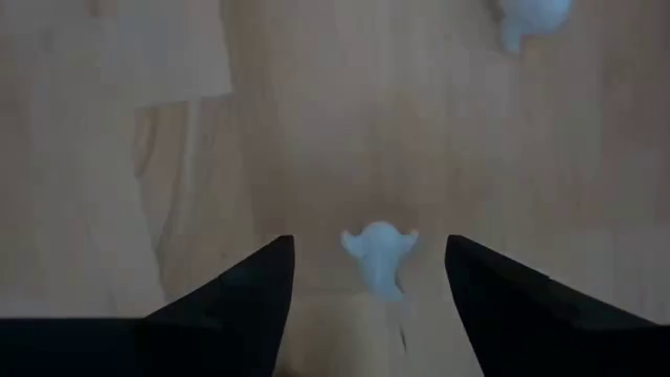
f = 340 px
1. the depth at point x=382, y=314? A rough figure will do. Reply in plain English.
I'd say 0.13 metres.
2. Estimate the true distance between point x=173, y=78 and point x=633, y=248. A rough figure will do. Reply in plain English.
Around 0.17 metres, point to point.
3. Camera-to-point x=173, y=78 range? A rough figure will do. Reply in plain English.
0.12 metres or so.
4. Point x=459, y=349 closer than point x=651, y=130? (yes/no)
no
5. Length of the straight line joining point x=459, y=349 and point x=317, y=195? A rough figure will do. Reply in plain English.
Roughly 0.08 metres in a straight line.
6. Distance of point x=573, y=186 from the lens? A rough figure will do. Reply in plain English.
Roughly 0.11 metres from the viewpoint.
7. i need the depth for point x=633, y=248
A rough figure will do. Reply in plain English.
It's about 0.11 metres away.
